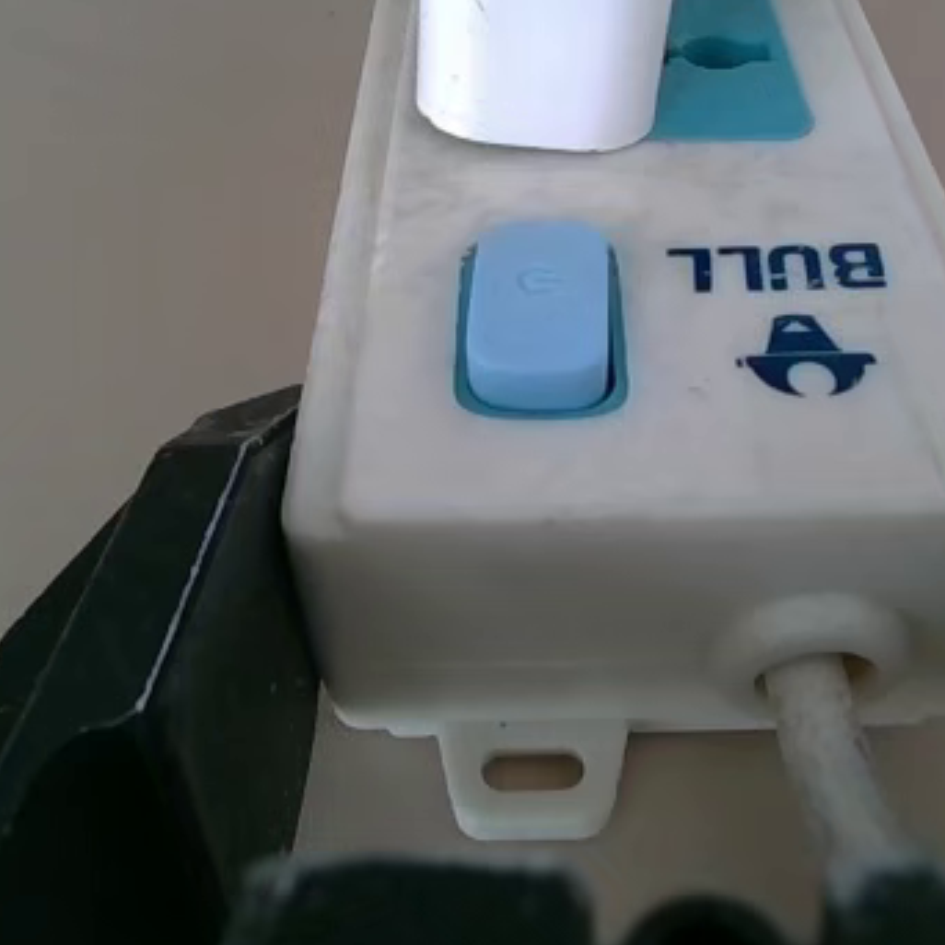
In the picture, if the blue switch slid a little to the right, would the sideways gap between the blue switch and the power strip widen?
No
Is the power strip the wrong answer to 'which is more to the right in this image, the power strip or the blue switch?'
No
